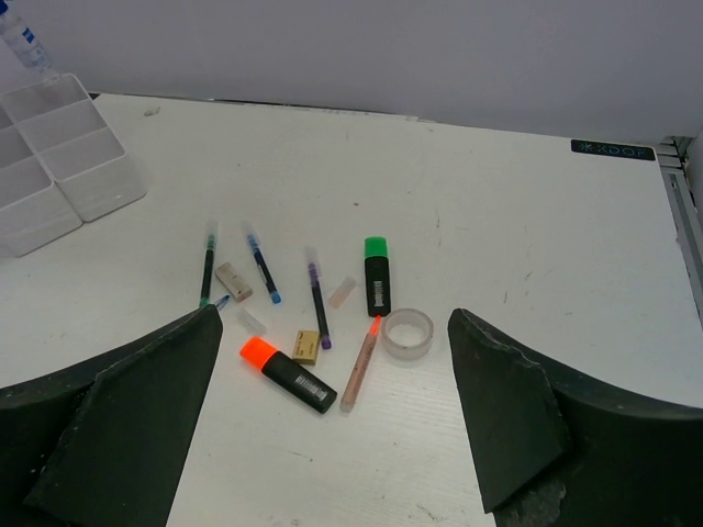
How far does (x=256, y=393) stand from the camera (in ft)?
1.341

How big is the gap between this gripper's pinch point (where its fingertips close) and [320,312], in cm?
31.0

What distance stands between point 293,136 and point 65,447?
2.207ft

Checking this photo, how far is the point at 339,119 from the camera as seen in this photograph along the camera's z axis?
720 mm

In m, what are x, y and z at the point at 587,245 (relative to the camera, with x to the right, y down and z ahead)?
(0.275, -0.029, 0.500)

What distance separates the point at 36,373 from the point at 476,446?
48.6 cm

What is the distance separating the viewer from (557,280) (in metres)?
0.470

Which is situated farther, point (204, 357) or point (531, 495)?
point (204, 357)

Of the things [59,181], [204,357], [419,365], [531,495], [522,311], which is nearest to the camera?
[531,495]

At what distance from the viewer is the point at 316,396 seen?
389mm

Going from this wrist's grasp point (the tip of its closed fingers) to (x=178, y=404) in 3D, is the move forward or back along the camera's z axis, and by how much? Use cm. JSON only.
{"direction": "back", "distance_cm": 3.4}

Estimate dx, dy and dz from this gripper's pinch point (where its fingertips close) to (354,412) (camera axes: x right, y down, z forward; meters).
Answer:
(0.008, 0.112, 0.241)

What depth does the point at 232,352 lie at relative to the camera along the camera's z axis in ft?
1.443

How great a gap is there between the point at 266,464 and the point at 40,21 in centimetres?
93.6

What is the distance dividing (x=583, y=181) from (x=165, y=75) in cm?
76.4

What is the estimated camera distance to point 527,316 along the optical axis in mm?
443

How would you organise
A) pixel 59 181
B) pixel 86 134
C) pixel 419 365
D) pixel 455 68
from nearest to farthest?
pixel 419 365
pixel 59 181
pixel 86 134
pixel 455 68

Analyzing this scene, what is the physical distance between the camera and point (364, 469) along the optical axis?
35.7 centimetres

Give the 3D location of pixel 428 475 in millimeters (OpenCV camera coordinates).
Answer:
(63, 169, 351)

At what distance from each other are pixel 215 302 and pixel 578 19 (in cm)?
58.8

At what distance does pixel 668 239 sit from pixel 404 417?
0.381 m

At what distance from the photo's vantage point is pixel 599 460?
0.202ft

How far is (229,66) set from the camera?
775 millimetres

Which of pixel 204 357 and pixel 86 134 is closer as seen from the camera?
pixel 204 357

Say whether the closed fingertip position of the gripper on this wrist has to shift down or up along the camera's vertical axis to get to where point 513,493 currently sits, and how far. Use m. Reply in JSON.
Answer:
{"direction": "down", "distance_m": 0.032}

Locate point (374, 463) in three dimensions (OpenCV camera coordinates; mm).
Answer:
(19, 162, 359)

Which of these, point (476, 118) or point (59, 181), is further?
point (476, 118)
